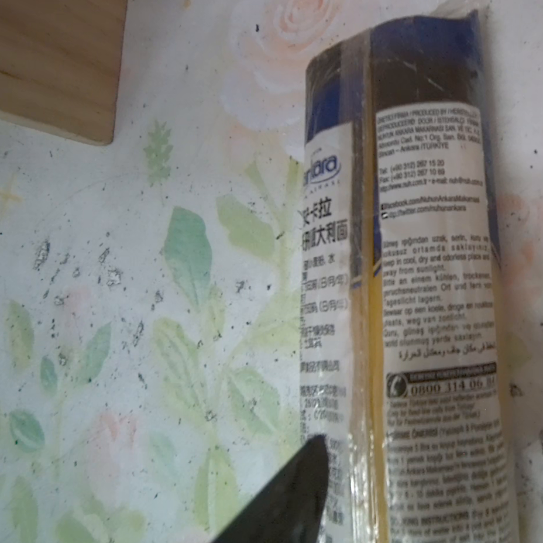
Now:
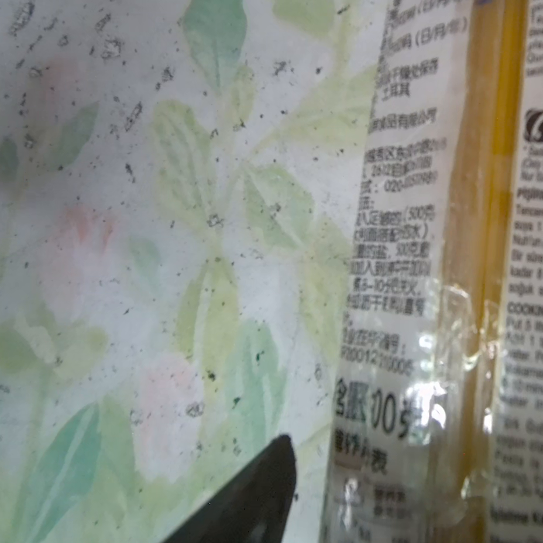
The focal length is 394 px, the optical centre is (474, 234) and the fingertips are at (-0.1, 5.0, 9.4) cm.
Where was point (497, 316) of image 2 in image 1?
[385, 527]
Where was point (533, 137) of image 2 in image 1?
[392, 393]
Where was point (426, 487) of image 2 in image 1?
out of view
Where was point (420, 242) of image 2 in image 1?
[337, 468]
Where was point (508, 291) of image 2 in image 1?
[389, 510]
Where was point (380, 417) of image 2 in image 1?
out of view
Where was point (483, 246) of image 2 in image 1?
[371, 478]
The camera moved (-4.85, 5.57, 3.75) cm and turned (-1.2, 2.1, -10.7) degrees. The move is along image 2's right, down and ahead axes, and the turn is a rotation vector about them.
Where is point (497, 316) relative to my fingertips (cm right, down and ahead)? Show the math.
Same point in image 1: (385, 527)
Lens distortion: small, but non-square pixels can throw off triangulation
Estimated depth ~ 7.7 cm
Right of the camera = (x - centre x) * depth / focal length = (497 - 474) * 7.7 / 394 = 0.4 cm
Down from the camera = (y - centre y) * depth / focal length = (316 - 234) * 7.7 / 394 = 1.6 cm
Offset = (right, down, depth) - fingertips = (0.4, 1.6, 7.7) - (-0.1, 5.0, 9.4) = (0.5, -3.4, -1.7) cm
Would closing now pinch that exact spot? no
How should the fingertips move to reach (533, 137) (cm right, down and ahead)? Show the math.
Same point in image 1: (392, 393)
Lens distortion: small, but non-square pixels can throw off triangulation
Estimated depth ~ 8.1 cm
Right of the camera = (x - centre x) * depth / focal length = (533 - 474) * 8.1 / 394 = 1.2 cm
Down from the camera = (y - centre y) * depth / focal length = (137 - 234) * 8.1 / 394 = -2.0 cm
Offset = (right, down, depth) - fingertips = (1.2, -2.0, 8.1) - (-0.1, 5.0, 9.4) = (1.3, -7.0, -1.3) cm
Would closing now pinch that exact spot? no
